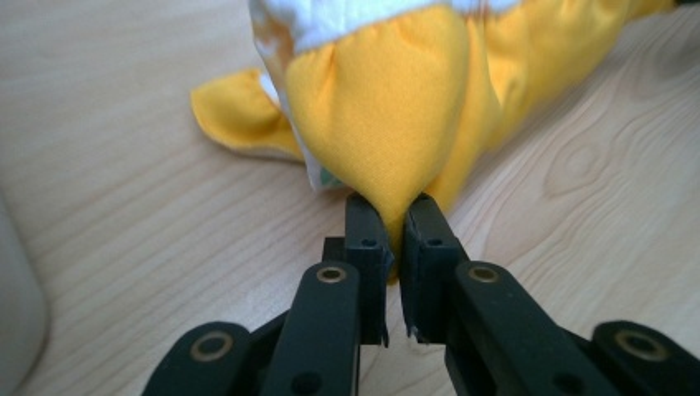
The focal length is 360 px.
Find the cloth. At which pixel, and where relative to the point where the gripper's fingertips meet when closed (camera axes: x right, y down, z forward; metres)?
(388, 124), offset (0.000, -0.026, -0.025)

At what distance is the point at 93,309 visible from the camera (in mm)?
132

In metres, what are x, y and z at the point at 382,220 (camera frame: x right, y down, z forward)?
(0.008, 0.006, 0.092)

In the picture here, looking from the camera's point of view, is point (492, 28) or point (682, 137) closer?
point (492, 28)

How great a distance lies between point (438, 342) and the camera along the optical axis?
3.26 inches

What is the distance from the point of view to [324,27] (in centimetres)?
9.1

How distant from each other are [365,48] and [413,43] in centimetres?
1.2

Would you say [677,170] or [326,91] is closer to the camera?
[326,91]

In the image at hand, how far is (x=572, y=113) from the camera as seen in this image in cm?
19.7

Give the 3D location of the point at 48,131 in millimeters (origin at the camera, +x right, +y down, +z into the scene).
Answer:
(-142, -32, 168)

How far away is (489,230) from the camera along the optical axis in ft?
0.522

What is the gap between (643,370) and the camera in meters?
0.051

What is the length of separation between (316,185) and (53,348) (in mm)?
109

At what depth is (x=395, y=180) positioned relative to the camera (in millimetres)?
91

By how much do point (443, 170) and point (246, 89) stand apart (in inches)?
4.24

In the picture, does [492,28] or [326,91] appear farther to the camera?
[492,28]

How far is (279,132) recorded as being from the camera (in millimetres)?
166

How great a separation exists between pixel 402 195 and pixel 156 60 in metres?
0.175
